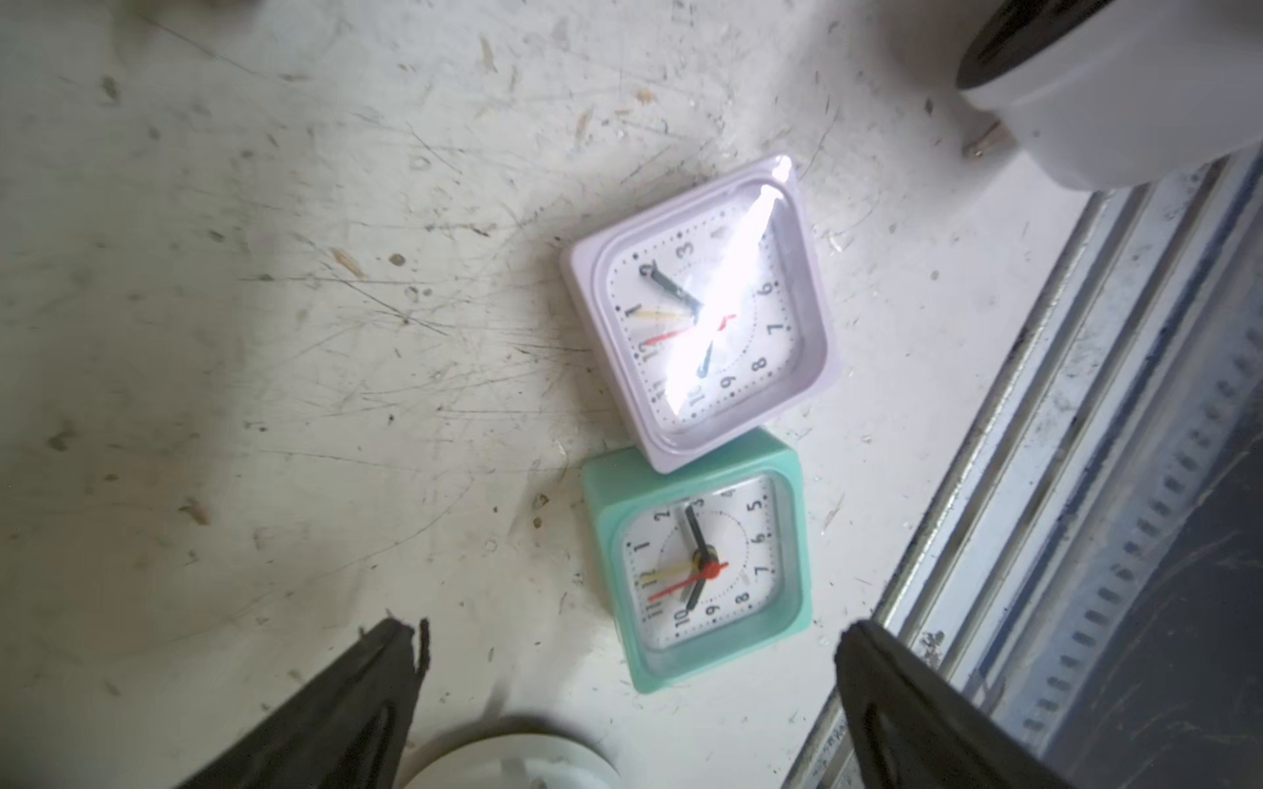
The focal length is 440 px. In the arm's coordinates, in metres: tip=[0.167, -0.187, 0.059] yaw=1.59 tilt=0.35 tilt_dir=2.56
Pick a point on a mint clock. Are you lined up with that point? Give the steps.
Mint clock: pixel (699, 535)
Going straight down, the gripper lands at: (611, 576)
Offset right in the picture ≈ 0.028 m
Offset up in the picture ≈ 0.004 m
Picture right, in the arm's axes = (cos(yaw), sin(yaw)) = (cos(1.59), sin(1.59)) = (-0.019, 1.000)
Picture up, in the arm's axes = (-sin(yaw), cos(yaw)) = (-1.000, -0.019)
Move = offset right * picture right + offset up * picture up = 0.028 * (-0.019, 1.000) + 0.004 * (-1.000, -0.019) = (-0.005, 0.028) m
Target = tip + move = (0.167, -0.187) + (-0.005, 0.028) = (0.162, -0.159) m
Distance to move = sqrt((-0.005)^2 + 0.028^2) = 0.028 m
Lined up (within 0.02 m)? 0.028 >= 0.02, so no
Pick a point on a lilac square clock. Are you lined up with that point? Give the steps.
Lilac square clock: pixel (694, 286)
Going straight down, the gripper lands at: (611, 576)
Offset right in the picture ≈ 0.024 m
Offset up in the picture ≈ 0.072 m
Picture right, in the arm's axes = (cos(yaw), sin(yaw)) = (cos(1.59), sin(1.59)) = (-0.019, 1.000)
Picture up, in the arm's axes = (-sin(yaw), cos(yaw)) = (-1.000, -0.019)
Move = offset right * picture right + offset up * picture up = 0.024 * (-0.019, 1.000) + 0.072 * (-1.000, -0.019) = (-0.072, 0.023) m
Target = tip + move = (0.167, -0.187) + (-0.072, 0.023) = (0.095, -0.164) m
Distance to move = sqrt((-0.072)^2 + 0.023^2) = 0.076 m
Lined up (within 0.02 m)? 0.076 >= 0.02, so no
